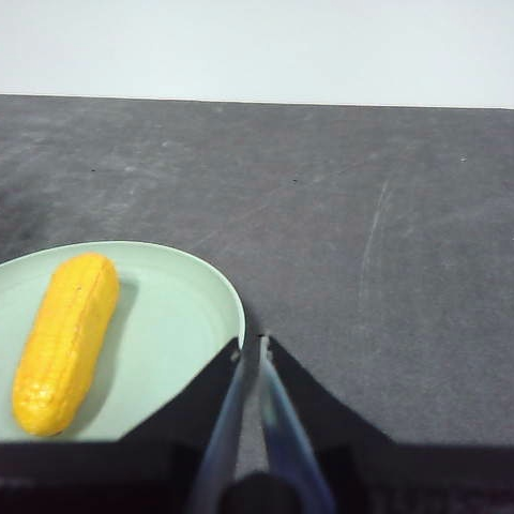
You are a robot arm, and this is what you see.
the corn @ <55, 374> width across: 4 cm
camera-to-corn @ <55, 374> distance: 24 cm
